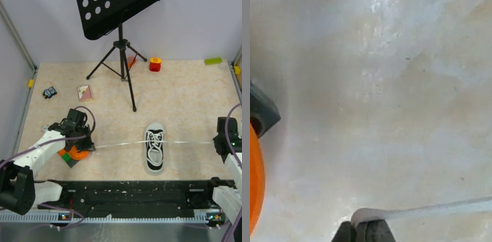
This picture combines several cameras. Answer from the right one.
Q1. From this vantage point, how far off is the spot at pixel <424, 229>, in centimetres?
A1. 22.3 centimetres

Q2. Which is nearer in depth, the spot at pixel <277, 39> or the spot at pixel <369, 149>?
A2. The spot at pixel <277, 39>

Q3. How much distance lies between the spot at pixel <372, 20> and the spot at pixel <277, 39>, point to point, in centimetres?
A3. 3.1 centimetres

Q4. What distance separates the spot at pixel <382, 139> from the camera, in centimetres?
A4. 19.1 centimetres

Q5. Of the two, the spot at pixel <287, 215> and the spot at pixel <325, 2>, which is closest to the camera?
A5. The spot at pixel <325, 2>

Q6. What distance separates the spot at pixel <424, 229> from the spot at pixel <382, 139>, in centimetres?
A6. 5.6 centimetres

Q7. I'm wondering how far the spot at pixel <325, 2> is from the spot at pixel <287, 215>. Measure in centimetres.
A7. 8.2 centimetres

